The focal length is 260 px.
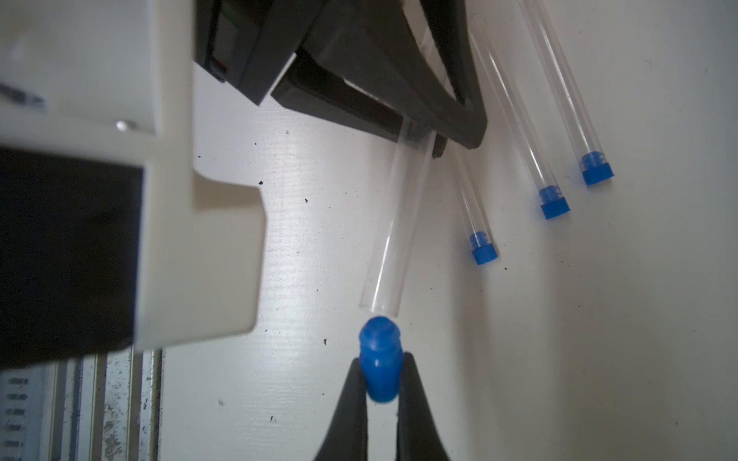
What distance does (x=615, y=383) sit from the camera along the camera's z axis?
186 mm

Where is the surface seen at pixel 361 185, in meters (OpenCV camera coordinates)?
(-0.010, -0.029, 0.204)

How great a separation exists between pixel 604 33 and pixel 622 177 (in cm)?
10.8

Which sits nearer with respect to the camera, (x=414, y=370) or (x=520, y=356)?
(x=414, y=370)

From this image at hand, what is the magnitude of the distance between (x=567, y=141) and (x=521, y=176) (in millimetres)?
43

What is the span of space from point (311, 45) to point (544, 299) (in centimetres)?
21.1

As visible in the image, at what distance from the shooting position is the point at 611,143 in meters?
0.197

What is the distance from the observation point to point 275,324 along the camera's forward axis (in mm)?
200

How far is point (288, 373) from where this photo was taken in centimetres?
19.7

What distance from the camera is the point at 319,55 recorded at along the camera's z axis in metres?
0.070

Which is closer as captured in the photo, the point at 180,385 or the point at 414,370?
the point at 414,370

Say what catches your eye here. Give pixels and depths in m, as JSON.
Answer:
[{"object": "blue stopper", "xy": [379, 350], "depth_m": 0.080}, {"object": "white table", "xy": [599, 319], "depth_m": 0.189}]

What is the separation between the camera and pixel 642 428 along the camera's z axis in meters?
0.183

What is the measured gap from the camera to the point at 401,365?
8.6cm

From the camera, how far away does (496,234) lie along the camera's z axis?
7.73 inches

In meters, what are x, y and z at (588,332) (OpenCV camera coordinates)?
(0.156, 0.073, 0.189)

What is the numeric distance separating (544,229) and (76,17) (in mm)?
236
